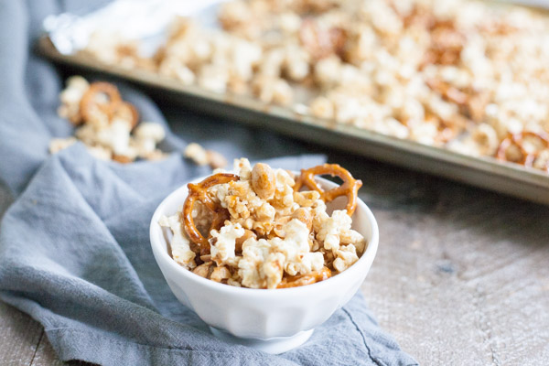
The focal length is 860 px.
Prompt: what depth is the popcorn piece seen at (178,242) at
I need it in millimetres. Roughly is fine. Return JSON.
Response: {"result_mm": 448}

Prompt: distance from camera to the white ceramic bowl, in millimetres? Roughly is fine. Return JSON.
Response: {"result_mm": 418}

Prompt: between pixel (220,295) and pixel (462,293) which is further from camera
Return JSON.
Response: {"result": "pixel (462,293)"}

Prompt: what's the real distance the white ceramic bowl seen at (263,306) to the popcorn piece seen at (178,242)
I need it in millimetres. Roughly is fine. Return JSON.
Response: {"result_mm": 61}

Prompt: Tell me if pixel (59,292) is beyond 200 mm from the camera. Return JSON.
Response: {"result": true}

